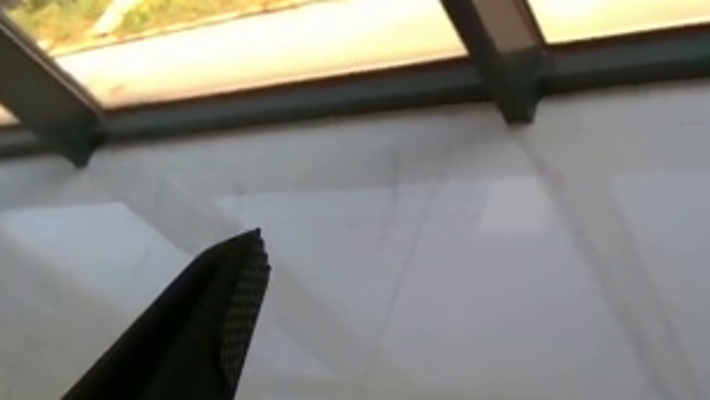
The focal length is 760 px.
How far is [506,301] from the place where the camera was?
0.91 metres

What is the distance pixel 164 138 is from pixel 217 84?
0.15m

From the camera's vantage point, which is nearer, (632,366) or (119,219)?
(632,366)

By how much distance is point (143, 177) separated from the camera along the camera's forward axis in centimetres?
147.8

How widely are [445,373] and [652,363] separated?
0.812 ft

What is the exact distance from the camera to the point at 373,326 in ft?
3.25

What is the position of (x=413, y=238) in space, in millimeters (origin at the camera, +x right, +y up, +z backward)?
(84, -53, -1048)

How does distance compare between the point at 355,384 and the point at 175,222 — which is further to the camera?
the point at 175,222

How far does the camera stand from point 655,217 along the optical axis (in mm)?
869

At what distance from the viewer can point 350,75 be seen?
127.1 cm

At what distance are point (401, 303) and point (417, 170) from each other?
8.80 inches

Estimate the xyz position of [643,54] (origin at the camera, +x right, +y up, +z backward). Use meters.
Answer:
(0.387, 0.197, -0.985)

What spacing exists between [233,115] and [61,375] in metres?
0.51

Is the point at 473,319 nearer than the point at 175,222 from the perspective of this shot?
Yes

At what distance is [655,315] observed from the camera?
0.80 meters

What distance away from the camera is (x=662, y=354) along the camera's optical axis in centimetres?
76.8

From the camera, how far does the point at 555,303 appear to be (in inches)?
34.37

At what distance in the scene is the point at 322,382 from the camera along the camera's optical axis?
0.98 m

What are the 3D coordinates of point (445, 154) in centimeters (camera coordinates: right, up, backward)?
(13.6, 6.6, -111.1)

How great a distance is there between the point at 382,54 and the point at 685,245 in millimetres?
611

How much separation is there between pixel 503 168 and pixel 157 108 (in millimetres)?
758
